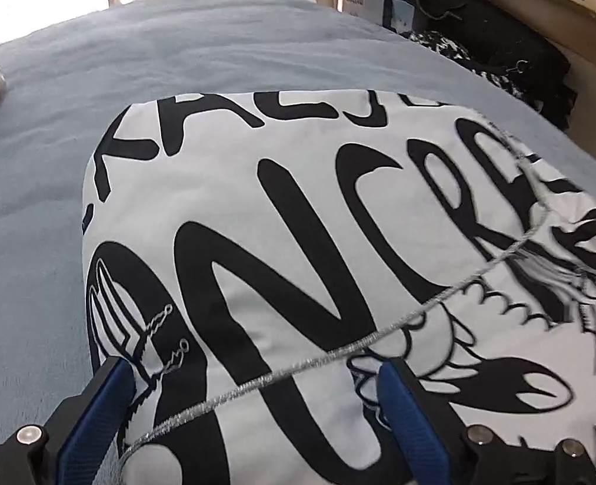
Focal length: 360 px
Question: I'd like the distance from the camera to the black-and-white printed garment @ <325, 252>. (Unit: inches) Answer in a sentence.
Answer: Measured from the camera, the black-and-white printed garment @ <325, 252> is 5.9 in away.

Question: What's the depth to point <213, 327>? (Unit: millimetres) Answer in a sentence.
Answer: The estimated depth of point <213, 327> from the camera is 122 mm.

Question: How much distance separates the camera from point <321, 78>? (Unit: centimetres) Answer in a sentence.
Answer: Point <321, 78> appears at a camera distance of 45.4 cm.

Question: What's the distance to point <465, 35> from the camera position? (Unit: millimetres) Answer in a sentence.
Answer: Point <465, 35> is at a depth of 900 mm.

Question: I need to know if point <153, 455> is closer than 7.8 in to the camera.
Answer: Yep.

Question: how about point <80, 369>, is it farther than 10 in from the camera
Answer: Nope.

